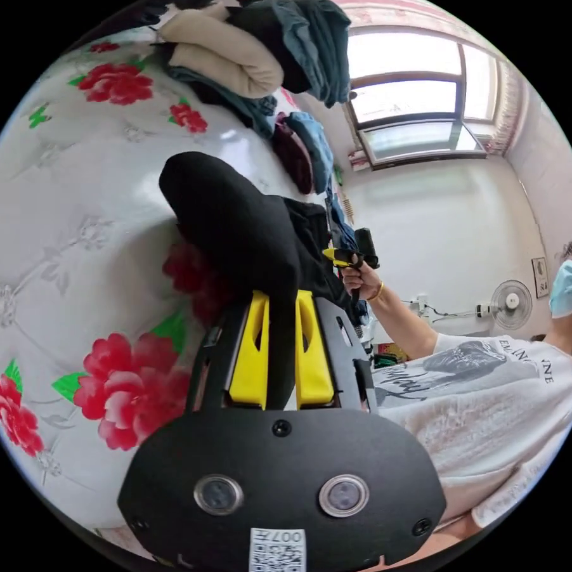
| depth reading for the spot at pixel 237,366 | 7.0 cm |
| camera depth of the spot at pixel 410,162 | 123.9 cm |
| farther from viewpoint the spot at pixel 146,320 vs the spot at pixel 269,152 | the spot at pixel 269,152 |
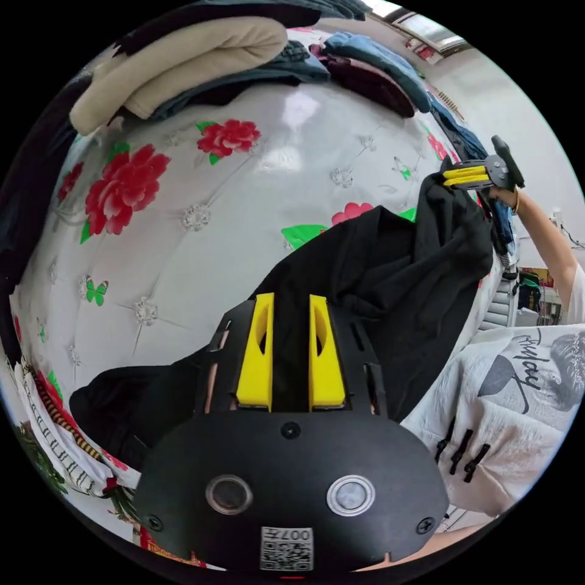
| depth reading for the spot at pixel 220,180 | 14.2 cm |
| camera depth of the spot at pixel 237,393 | 6.1 cm |
| farther from viewpoint the spot at pixel 325,213 vs the spot at pixel 180,277 | the spot at pixel 325,213 |
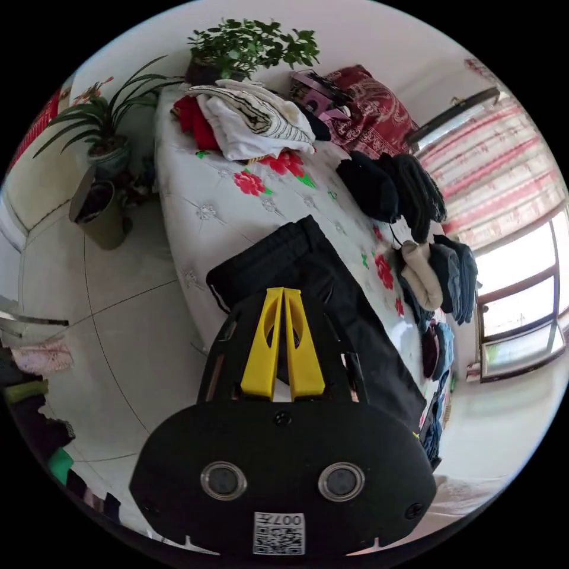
| depth reading for the spot at pixel 394,339 | 42.9 cm |
| camera depth of the spot at pixel 385,285 | 46.8 cm |
| farther from viewpoint the spot at pixel 179,157 vs the spot at pixel 346,185 | the spot at pixel 346,185 |
